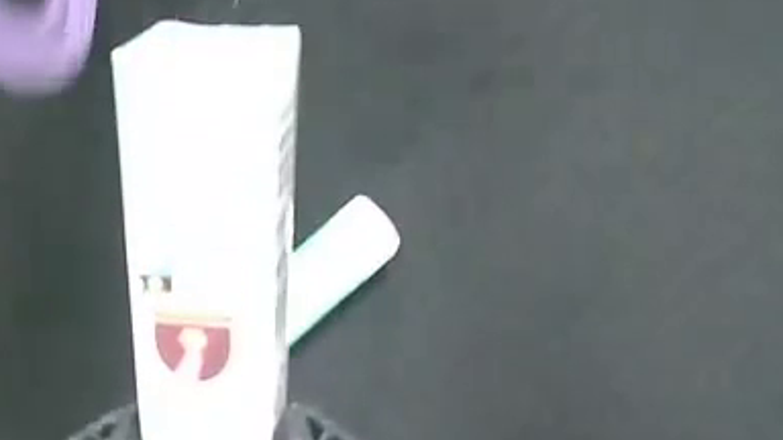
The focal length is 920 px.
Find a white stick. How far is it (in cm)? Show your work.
Pixel: (337, 263)
Endpoints: (303, 241), (352, 294)
Size in pixels = sqrt((352 - 303)**2 + (294 - 241)**2) = 72 px
Physical size ~ 2.2 cm
Depth = focal length * physical size / size in pixels = 920 * 2.2 / 72 = 28.1 cm
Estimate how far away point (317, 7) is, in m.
0.290
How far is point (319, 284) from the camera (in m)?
0.281
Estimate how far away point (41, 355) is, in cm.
27.8
